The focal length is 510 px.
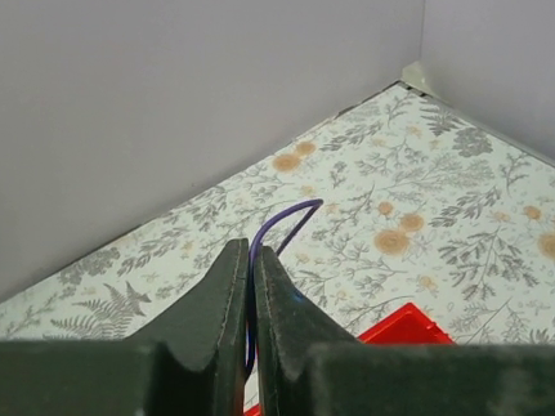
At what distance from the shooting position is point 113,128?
22.75 inches

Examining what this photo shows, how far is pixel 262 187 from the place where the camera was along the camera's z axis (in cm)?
70.1

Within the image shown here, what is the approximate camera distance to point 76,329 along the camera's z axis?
571mm

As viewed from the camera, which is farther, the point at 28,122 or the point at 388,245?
the point at 388,245

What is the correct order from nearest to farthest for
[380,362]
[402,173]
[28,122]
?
[380,362], [28,122], [402,173]

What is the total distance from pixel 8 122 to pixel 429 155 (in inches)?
20.81

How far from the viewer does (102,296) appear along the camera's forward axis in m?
0.599

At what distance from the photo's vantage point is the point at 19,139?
518 millimetres

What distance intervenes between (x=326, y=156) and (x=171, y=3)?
0.305 m

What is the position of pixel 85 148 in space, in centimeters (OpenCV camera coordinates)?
(-22.1, -6.8, 57.0)

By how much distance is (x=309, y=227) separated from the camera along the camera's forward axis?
2.102ft

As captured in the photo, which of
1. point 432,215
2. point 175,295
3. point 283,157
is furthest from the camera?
point 283,157

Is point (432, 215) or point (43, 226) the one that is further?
point (432, 215)

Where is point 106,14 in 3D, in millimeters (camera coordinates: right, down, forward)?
(-175, -198, 503)

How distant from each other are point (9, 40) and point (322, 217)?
1.315 feet

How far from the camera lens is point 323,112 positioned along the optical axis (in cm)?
78.8

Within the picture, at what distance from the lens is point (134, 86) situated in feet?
1.858

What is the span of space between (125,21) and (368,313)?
403mm

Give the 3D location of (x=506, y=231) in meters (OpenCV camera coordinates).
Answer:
(0.268, 0.027, 0.602)

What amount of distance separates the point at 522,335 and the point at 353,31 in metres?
0.461

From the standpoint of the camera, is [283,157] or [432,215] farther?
[283,157]

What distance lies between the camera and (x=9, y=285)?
60.8 cm

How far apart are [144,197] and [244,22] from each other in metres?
0.257
